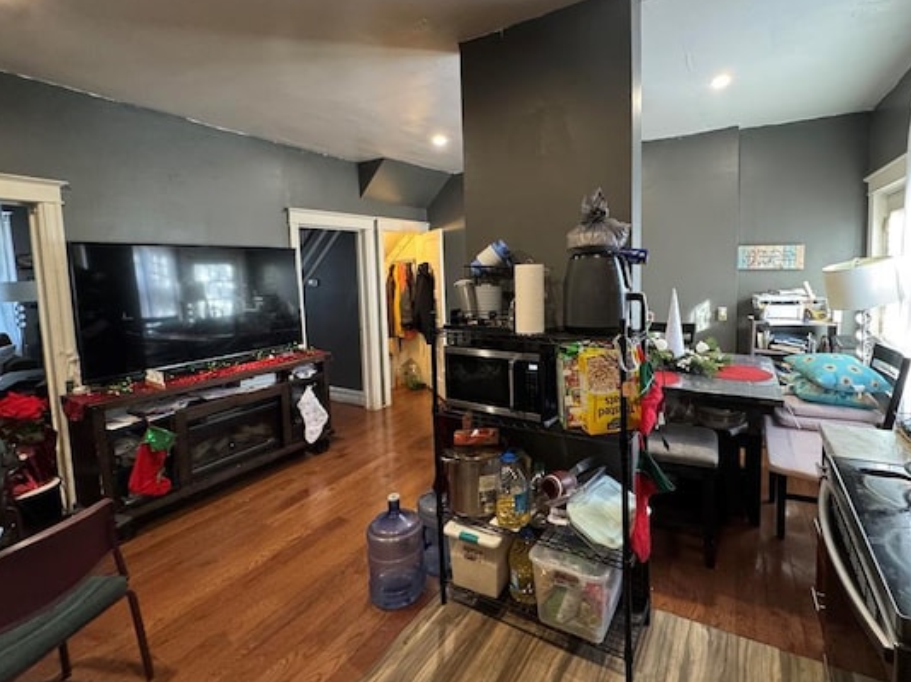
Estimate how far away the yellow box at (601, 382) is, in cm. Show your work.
Endpoints: (598, 342), (598, 435)
Real span ≈ 31.2 cm
Apparent span = 435 - 342 = 93 px
Focal length ≈ 430 px
Depth = focal length * real span / apparent span = 430 * 31.2 / 93 = 144.3 cm
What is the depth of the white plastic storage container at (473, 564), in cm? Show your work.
Endpoints: (476, 525), (476, 594)
Real span ≈ 28.3 cm
Apparent span = 594 - 525 = 69 px
Depth = focal length * real span / apparent span = 430 * 28.3 / 69 = 176.4 cm
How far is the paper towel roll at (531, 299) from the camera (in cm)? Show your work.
Endpoints: (529, 263), (530, 335)
Real span ≈ 26.0 cm
Apparent span = sqrt((530 - 529)^2 + (335 - 263)^2) = 72 px
Depth = focal length * real span / apparent span = 430 * 26.0 / 72 = 155.3 cm
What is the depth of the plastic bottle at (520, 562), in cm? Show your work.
Endpoints: (523, 528), (524, 605)
Real span ≈ 31.1 cm
Apparent span = sqrt((524 - 523)^2 + (605 - 528)^2) = 77 px
Depth = focal length * real span / apparent span = 430 * 31.1 / 77 = 173.7 cm
